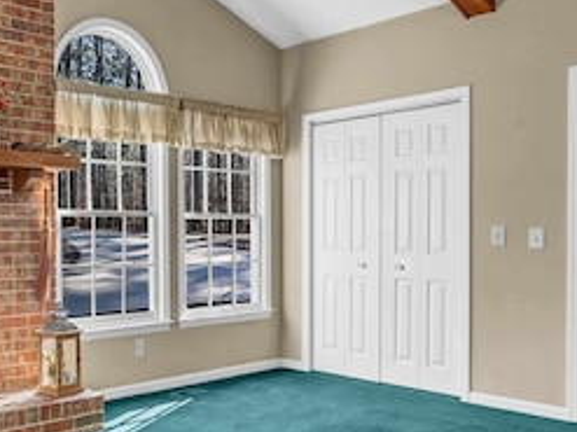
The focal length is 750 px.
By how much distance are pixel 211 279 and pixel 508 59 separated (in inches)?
99.7

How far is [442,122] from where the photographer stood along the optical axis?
221 inches

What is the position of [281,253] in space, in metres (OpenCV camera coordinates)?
(-0.09, 0.32, 6.39)

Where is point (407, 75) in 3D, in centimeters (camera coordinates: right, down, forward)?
(80, -99, 570)

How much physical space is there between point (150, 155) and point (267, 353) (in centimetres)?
196

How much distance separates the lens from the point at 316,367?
6.24 meters

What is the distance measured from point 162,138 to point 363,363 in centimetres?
232

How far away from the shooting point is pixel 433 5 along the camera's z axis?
18.2 feet

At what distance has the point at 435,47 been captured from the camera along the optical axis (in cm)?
557

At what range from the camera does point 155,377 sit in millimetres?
5327

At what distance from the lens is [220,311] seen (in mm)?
5901

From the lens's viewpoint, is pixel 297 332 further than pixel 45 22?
Yes

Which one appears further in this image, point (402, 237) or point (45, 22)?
point (402, 237)

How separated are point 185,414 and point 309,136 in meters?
2.57

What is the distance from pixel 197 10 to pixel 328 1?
37.6 inches

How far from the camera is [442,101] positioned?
5.58 meters

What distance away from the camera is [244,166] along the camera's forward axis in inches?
245

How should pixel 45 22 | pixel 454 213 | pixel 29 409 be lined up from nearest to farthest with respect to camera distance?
pixel 29 409 → pixel 45 22 → pixel 454 213

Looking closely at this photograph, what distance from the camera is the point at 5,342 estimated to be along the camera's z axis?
4.29 meters

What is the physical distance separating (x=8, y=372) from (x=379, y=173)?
3104 mm

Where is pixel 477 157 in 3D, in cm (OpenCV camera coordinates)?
(120, -38, 540)

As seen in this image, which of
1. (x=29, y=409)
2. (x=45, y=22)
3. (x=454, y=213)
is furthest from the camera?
(x=454, y=213)
